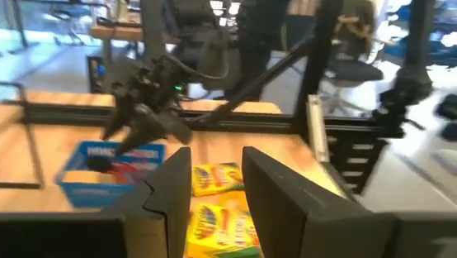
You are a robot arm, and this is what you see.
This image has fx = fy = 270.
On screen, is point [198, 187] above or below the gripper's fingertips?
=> Point [198, 187] appears below the gripper's fingertips in the picture.
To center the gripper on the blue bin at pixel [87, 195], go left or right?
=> Left, I think.
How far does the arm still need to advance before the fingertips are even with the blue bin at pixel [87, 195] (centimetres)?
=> The blue bin at pixel [87, 195]: 22.2 cm.
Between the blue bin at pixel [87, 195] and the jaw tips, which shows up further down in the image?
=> The blue bin at pixel [87, 195] is further down in the image.
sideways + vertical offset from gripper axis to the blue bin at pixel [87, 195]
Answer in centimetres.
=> Move 16.5 cm left and 18.9 cm down.
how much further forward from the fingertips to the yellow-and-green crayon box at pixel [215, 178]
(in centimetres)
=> 31.0 cm ahead.
